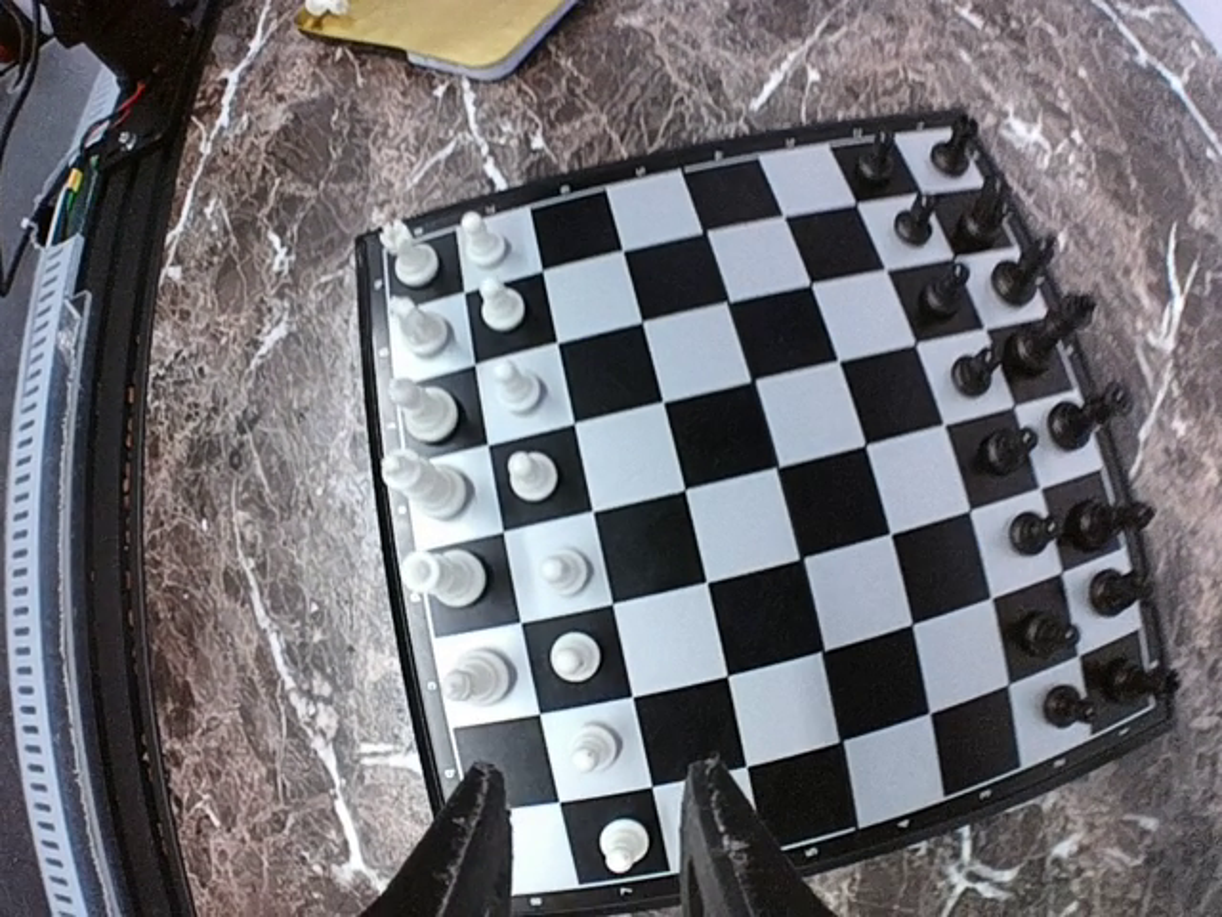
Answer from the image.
Euclidean distance the white chessman at 434,488 to the white pawn at 531,472 - 3 centimeters
distance camera to the black chessmen at 1072,421 - 19 centimeters
